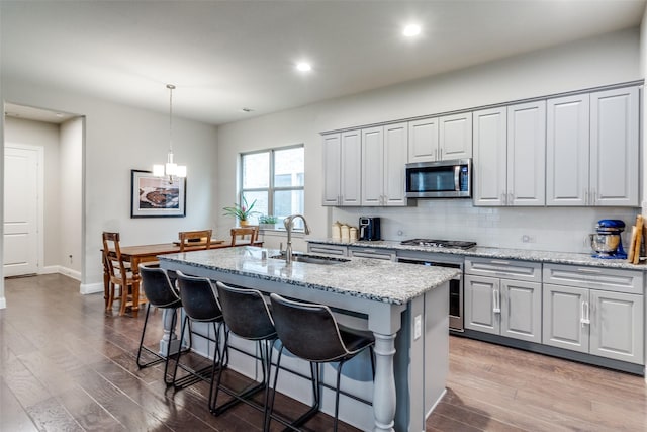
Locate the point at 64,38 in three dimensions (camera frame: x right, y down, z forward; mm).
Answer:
(-2517, -1717, 3439)

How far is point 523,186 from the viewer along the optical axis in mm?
3535

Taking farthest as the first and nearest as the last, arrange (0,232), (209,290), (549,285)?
(0,232)
(549,285)
(209,290)

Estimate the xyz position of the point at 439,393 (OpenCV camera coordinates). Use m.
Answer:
(0.79, 1.20, 2.41)

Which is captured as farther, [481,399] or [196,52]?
[196,52]

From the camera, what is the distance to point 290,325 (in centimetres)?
182

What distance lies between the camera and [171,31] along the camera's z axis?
10.8 ft

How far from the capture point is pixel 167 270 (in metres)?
3.22

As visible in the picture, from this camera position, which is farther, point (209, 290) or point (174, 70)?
point (174, 70)

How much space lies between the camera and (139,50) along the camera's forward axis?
12.0 ft

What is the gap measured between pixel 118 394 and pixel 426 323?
2.20 metres

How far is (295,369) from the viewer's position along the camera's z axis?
246 centimetres

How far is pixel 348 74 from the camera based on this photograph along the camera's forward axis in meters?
4.32

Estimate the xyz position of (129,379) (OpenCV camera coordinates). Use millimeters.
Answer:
(-1488, 1259, 2723)

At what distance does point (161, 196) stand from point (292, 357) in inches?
188

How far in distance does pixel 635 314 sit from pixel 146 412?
3.64 metres

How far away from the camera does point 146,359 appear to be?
3082 millimetres

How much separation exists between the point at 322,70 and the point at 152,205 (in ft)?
12.6

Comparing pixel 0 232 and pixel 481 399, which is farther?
pixel 0 232

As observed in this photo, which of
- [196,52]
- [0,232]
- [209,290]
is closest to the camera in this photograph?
[209,290]

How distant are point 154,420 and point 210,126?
5.82m

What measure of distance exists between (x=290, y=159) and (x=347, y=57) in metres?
2.48

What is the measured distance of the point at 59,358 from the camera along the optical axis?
309 cm
